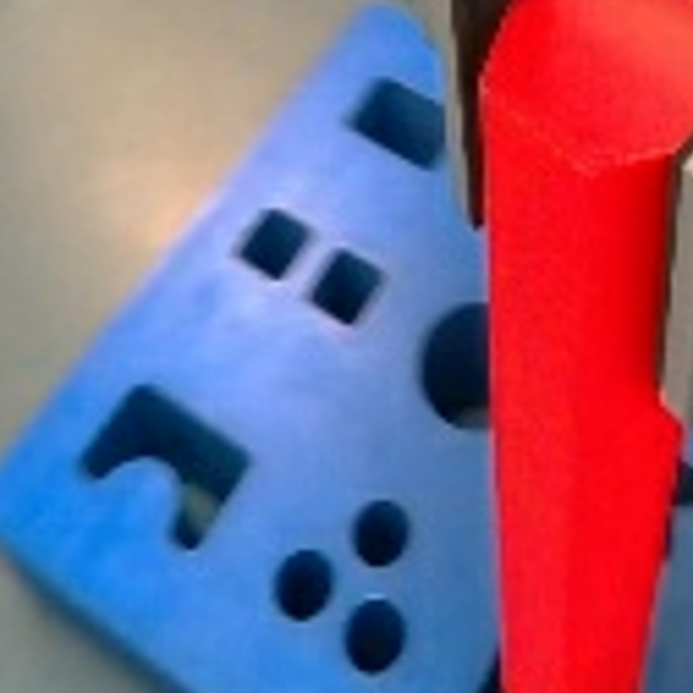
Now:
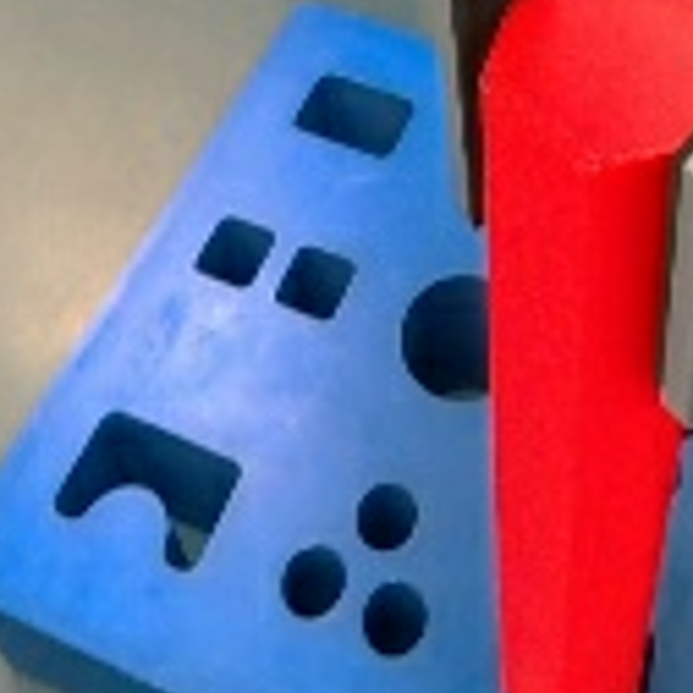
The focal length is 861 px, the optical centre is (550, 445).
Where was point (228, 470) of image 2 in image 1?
[239, 458]
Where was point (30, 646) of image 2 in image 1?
[45, 591]
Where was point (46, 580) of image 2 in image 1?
[62, 535]
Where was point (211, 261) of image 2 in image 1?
[249, 249]
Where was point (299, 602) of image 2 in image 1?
[288, 602]
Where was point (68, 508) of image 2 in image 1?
[92, 469]
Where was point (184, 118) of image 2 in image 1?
[255, 93]
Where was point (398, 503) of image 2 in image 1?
[393, 521]
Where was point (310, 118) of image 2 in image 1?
[362, 119]
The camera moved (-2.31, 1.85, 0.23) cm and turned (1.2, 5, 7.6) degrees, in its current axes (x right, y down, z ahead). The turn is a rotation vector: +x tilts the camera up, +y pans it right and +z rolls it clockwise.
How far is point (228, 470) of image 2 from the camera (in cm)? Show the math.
Match in image 1: (239, 458)
Lens distortion: small
Corrected for the turn = (239, 458) rotated by (-1.2, -5, -7.6) degrees = (157, 524)
Shift in x = 157 - 228 = -71 px
Pixels from centre = 157 - 550 = -393 px
Depth = (focal length * move right - pixels from centre * move ahead) / shift = (861 * (-2.31) - (-393) * 0.23) / (-71) = (-1988.91 - (-90.39)) / (-71) = -1898.52 / (-71) = 26.7 cm
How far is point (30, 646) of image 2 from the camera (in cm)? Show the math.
Match in image 1: (45, 591)
Lens distortion: small, but non-square pixels can throw off triangulation
Depth: about 25.9 cm
